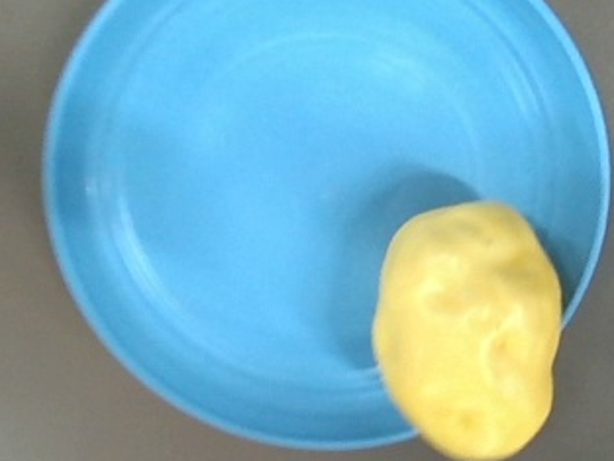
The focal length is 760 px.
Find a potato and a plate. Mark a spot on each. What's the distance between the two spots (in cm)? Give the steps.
Potato: pixel (471, 326), depth ≈ 24.6 cm
Plate: pixel (269, 165), depth ≈ 28.3 cm
Gap across the image ≈ 8.9 cm
Depth gap = 28.3 - 24.6 = 3.7 cm
Distance = sqrt(gap across the image^2 + depth gap^2) = sqrt(8.9^2 + 3.7^2) = 9.6 cm
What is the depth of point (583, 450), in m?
0.330
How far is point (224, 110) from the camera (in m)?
0.276
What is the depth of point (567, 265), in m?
0.281
